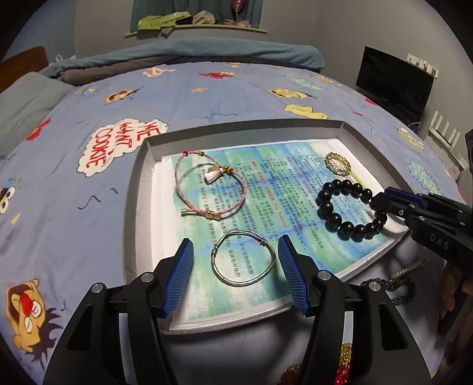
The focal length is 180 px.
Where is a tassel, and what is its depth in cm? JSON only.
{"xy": [209, 177], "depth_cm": 18.3}
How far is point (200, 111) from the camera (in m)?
0.307
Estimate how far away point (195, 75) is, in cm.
53.2
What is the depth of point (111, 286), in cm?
10.4
